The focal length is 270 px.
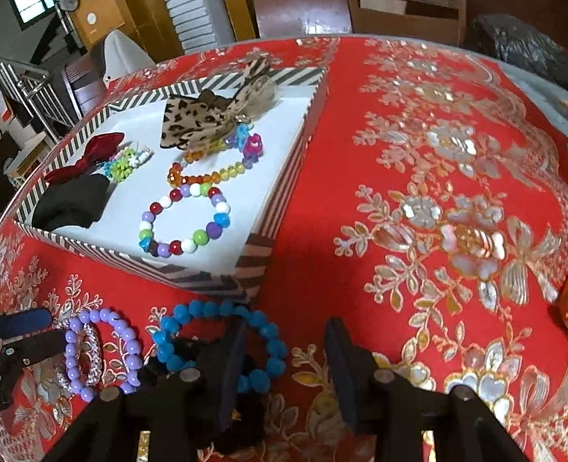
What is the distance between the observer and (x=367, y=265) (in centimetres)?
14.3

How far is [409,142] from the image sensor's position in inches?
7.88

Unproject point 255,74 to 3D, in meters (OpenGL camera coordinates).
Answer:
(-0.027, 0.154, -0.235)

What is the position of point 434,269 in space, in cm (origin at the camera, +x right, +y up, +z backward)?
(8.4, -2.0, -13.4)

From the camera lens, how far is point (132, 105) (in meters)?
0.320

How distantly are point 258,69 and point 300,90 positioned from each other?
0.159 ft

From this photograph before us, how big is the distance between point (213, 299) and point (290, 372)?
58mm

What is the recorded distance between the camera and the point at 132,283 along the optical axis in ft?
0.535

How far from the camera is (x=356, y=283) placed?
138mm

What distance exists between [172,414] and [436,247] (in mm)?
152

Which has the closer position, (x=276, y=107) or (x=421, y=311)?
(x=421, y=311)

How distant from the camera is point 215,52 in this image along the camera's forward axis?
45.5 cm

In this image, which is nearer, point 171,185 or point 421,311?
point 421,311

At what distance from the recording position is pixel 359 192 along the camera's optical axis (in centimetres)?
17.5

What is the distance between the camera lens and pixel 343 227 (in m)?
0.160

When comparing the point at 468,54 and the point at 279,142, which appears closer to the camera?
the point at 279,142

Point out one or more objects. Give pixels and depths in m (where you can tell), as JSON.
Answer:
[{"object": "striped tray", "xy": [286, 181], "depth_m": 0.160}, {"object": "purple bead bracelet", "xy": [73, 368]}, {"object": "blue bead bracelet", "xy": [215, 310]}, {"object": "black scrunchie", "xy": [246, 417], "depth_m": 0.099}]

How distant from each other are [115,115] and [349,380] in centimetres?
45.0
